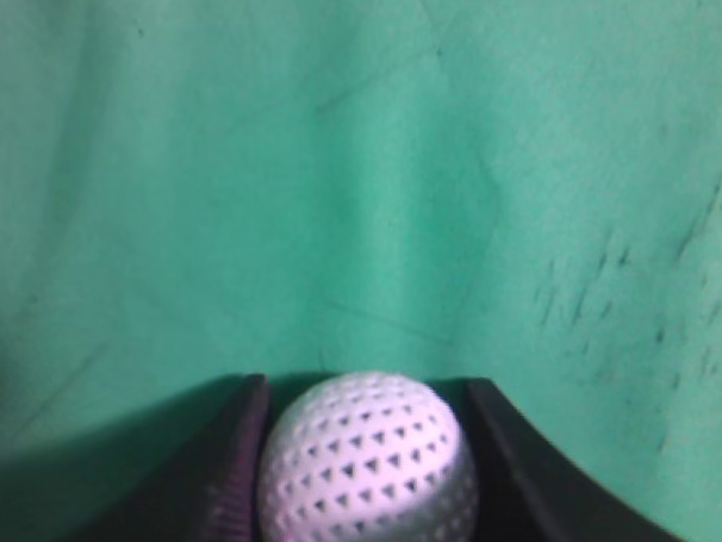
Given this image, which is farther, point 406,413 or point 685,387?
point 685,387

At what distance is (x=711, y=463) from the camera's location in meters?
0.131

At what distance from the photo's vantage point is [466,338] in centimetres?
13.1

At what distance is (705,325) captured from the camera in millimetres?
128

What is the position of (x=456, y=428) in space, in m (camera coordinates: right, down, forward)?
(0.017, 0.028, 0.105)

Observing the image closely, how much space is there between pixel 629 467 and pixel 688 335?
0.032 meters

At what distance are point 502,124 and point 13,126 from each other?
0.357 ft

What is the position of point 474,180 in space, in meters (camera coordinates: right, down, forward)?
(0.025, -0.020, 0.128)

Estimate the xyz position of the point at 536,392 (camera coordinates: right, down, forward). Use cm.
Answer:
(3.9, 2.7, 13.1)

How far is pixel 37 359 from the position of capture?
136 mm

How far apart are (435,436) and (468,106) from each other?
0.070 meters

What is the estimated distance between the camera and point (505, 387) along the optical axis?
132 millimetres

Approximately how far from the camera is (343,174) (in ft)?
0.424

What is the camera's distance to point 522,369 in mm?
131

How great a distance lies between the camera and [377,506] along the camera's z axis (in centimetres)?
9.2

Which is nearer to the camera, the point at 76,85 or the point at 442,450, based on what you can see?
the point at 442,450

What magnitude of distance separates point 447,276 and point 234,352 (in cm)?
5.1

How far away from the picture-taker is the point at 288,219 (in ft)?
0.428

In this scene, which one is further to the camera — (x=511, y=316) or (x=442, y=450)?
(x=511, y=316)

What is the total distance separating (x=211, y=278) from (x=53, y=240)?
0.120ft
